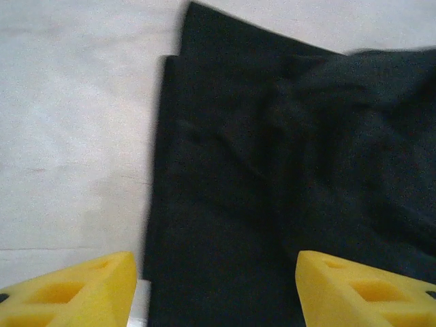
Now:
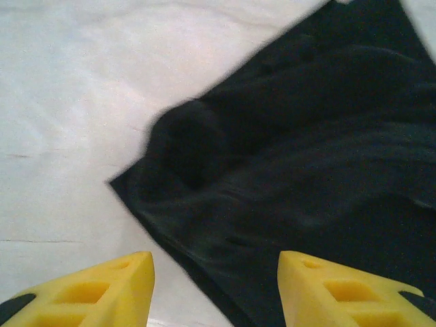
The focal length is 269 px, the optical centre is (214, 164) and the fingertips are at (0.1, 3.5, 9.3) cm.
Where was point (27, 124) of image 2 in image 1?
[46, 140]
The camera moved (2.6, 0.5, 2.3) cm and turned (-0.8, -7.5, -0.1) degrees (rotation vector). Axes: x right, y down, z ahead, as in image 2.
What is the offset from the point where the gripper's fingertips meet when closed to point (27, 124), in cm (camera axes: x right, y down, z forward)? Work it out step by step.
Same point in image 1: (46, 140)
Lens distortion: small
With the camera's turn undone = (46, 140) rotated by (0.8, 7.5, 0.1) degrees = (91, 138)
Parallax in x = 91 − 27 = 64 px
Pixels from centre = 91 − 214 = -123 px
Depth = (focal length × move right − pixels from centre × move ahead) ÷ parallax = (269 × 2.6 − (-123) × 2.3) ÷ 64 = (699.4 − (-282.9)) ÷ 64 = 982.3 ÷ 64 = 15.3 cm
Right of the camera ≈ -10.8 cm
Down from the camera ≈ -2.3 cm
From the fingertips = (right, down, depth) − fingertips = (-10.8, -2.3, 15.3) − (0.1, 3.5, 9.3) = (-10.9, -5.8, 6.0) cm
Between the fingers? no
